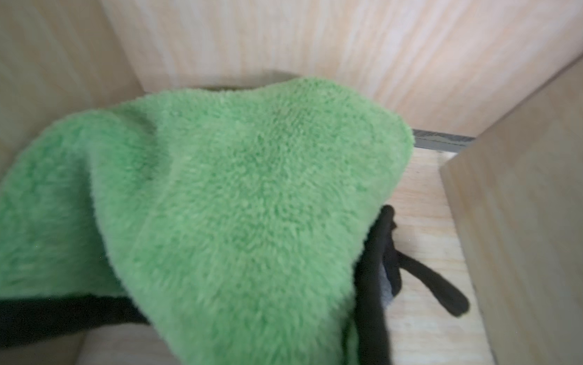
How far does the spot at pixel (238, 295) lie from the point of view of this shot, in millimeters? Number only.
66

I want to know how far the spot at pixel (508, 354) is from the camera. [millimeters] Number only.
108

At what distance from the camera does the spot at pixel (219, 0) appear, in millimeters? Number only.
81

Depth to the spot at pixel (490, 189), please. [millimeters] Number only.
126

how far away is the spot at pixel (55, 80) from the camera in this shot
[millimeters] Number only.
68

